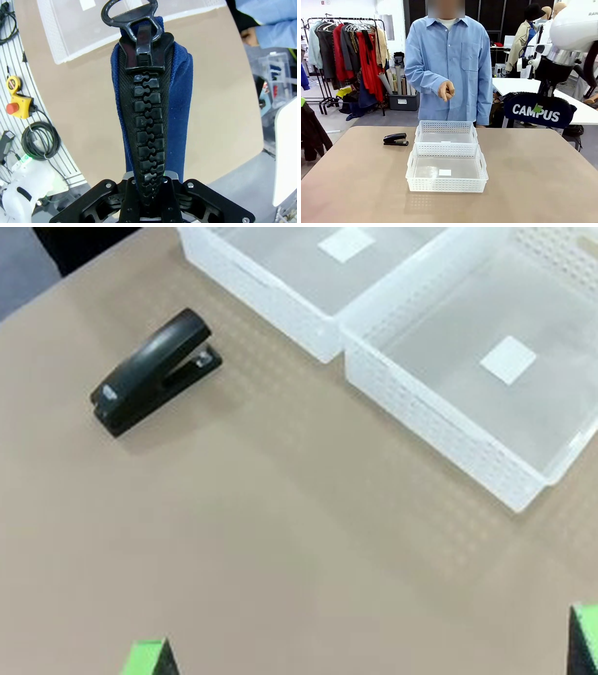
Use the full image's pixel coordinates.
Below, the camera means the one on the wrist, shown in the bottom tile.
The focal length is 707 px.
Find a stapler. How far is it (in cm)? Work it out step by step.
Location: (155, 371)
Endpoints: (93, 414), (209, 331)
Span in the image = sqrt((209 - 93)**2 + (414 - 331)**2) = 143 px
Real span ~ 11.7 cm
Depth = focal length * real span / span in the image = 707 * 11.7 / 143 = 57.8 cm
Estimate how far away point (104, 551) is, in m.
0.53
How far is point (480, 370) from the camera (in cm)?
63.8
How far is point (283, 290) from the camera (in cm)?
58.3
